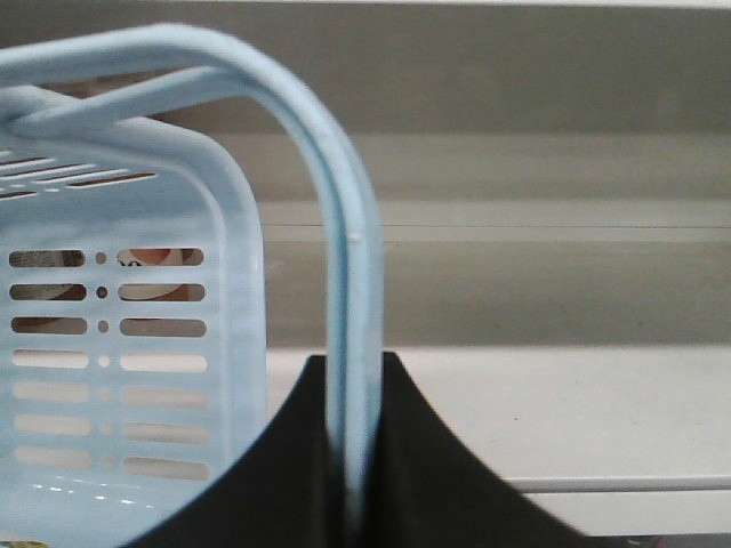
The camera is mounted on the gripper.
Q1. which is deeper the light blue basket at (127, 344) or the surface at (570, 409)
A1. Probably the surface at (570, 409).

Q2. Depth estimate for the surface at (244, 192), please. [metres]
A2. Depth: 0.218 m.

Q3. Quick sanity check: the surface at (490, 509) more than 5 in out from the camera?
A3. No

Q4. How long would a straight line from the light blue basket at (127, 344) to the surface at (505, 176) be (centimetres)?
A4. 48.0 cm or so.

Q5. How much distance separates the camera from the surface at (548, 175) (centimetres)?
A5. The surface at (548, 175) sits about 64.1 cm away.

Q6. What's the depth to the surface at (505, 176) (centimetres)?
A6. 64.1 cm, roughly.

